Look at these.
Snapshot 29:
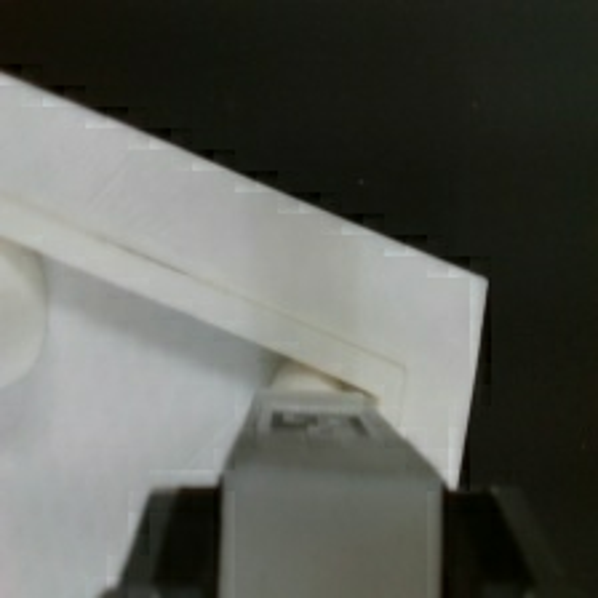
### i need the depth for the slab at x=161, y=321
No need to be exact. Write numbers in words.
Sixteen centimetres.

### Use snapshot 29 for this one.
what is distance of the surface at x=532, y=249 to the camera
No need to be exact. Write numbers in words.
Sixteen centimetres.

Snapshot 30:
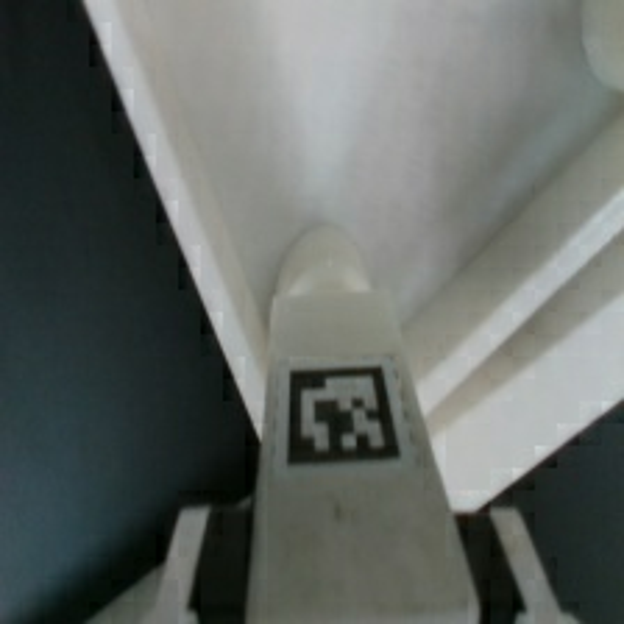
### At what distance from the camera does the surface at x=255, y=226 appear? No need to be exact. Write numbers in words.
Fifteen centimetres.

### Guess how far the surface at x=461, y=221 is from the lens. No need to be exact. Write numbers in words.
Fifteen centimetres.

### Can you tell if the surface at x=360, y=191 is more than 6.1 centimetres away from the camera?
Yes.

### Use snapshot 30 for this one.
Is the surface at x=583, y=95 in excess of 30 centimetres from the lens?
No.

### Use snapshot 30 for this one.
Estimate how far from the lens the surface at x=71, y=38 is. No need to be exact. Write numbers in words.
Thirteen centimetres.

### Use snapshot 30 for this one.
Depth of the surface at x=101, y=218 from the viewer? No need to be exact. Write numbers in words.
Fourteen centimetres.

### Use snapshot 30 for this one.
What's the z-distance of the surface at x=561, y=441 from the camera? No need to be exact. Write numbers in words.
Fourteen centimetres.

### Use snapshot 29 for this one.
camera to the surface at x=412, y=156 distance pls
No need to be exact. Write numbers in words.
Fifteen centimetres.

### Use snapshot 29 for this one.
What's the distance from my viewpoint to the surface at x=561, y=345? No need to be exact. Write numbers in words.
Sixteen centimetres.

